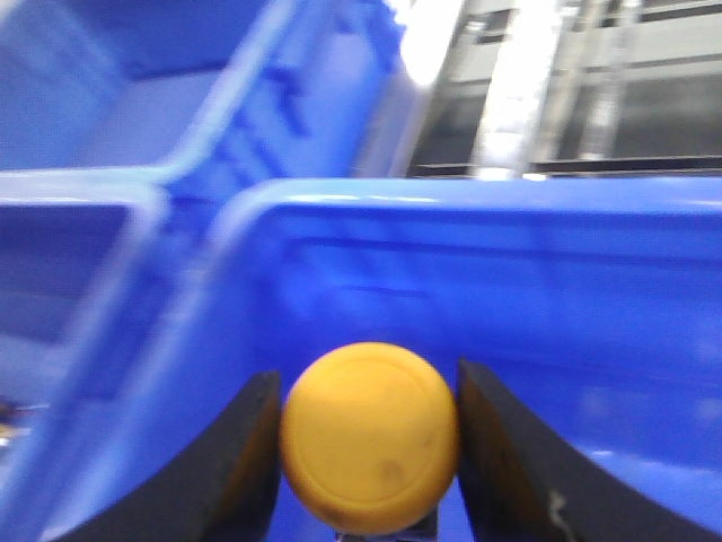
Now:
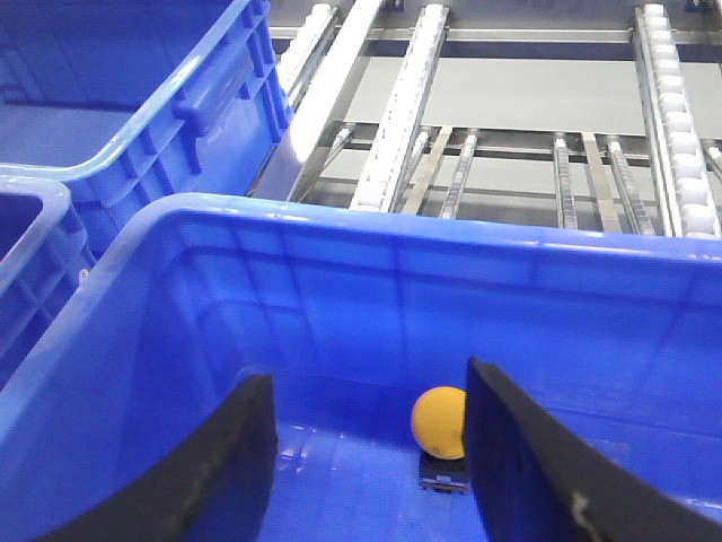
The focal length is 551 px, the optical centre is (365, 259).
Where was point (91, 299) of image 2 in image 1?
[189, 317]
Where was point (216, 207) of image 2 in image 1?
[314, 195]
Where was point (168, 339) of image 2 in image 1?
[287, 340]
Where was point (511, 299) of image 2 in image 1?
[718, 278]
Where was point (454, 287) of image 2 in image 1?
[628, 266]
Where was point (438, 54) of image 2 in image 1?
out of view
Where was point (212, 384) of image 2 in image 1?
hidden
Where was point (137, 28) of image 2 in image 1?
out of view
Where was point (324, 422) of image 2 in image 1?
hidden
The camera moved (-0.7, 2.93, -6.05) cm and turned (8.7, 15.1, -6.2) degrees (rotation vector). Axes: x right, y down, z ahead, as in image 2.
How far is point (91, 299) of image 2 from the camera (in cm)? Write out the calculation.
Match in image 1: (189, 317)
Lens distortion: small
With the camera's turn undone = (189, 317) rotated by (-8.7, -15.1, 6.2) degrees = (-10, 386)
Parallax in x = -10 − 91 = -101 px
Pixels from centre = -10 − 365 = -375 px
Depth = (focal length × move right − pixels from centre × move ahead) / parallax = (551 × (-0.7) − (-375) × (-6.05)) / (-101) = (-385.7 − 2268.75) / (-101) = -2654.45 / (-101) = 26.3 cm
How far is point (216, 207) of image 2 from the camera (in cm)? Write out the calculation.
Match in image 1: (314, 195)
Lens distortion: small
With the camera's turn undone = (314, 195) rotated by (-8.7, -15.1, 6.2) degrees = (164, 264)
Parallax in y = 264 − 207 = 57 px
Pixels from centre = 264 − 259 = 5 px
Depth = (focal length × move down − pixels from centre × move ahead) / parallax = (551 × 2.93 − 5 × (-6.05)) / 57 = (1614.43 − (-30.25)) / 57 = 1644.68 / 57 = 28.9 cm
